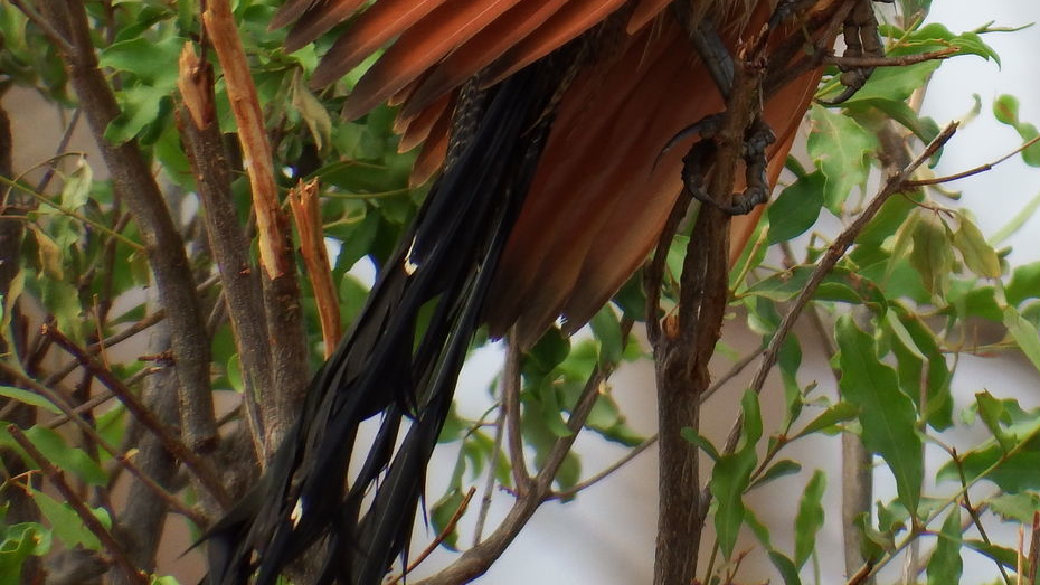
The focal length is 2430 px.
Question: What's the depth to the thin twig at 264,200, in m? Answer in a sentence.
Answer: The thin twig at 264,200 sits 0.524m from the camera.

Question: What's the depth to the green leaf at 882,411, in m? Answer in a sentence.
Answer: The green leaf at 882,411 sits 0.542m from the camera.

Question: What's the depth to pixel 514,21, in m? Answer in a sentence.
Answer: Pixel 514,21 sits 0.557m from the camera.

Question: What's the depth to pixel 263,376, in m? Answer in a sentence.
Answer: Pixel 263,376 sits 0.544m from the camera.

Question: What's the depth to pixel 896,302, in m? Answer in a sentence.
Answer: Pixel 896,302 sits 0.599m from the camera.

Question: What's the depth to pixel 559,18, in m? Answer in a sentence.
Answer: Pixel 559,18 sits 0.561m from the camera.

